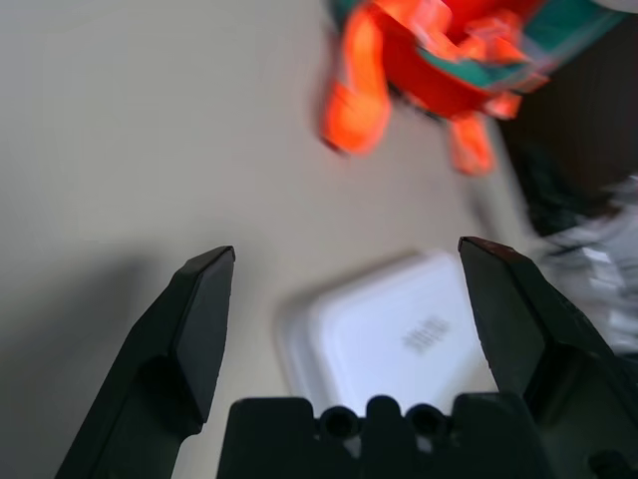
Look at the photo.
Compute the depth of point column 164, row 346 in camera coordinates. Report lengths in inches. approx. 3.0 in
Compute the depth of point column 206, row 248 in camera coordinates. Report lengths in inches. approx. 6.9 in
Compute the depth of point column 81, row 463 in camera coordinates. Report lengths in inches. approx. 2.4 in
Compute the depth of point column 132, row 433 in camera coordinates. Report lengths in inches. approx. 2.7 in
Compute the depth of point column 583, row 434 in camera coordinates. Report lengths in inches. approx. 2.7 in
